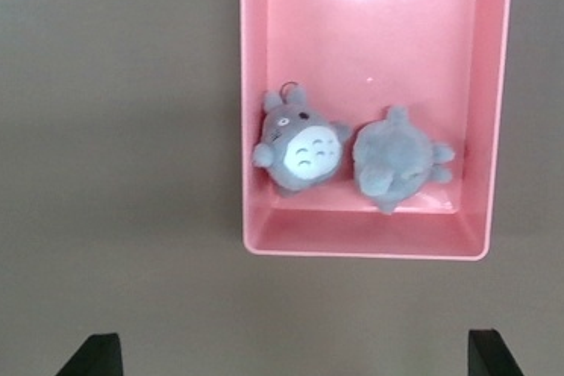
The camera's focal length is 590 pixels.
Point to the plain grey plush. (397, 159)
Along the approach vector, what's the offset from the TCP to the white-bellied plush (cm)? 43 centimetres
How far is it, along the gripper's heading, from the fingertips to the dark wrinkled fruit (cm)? not found
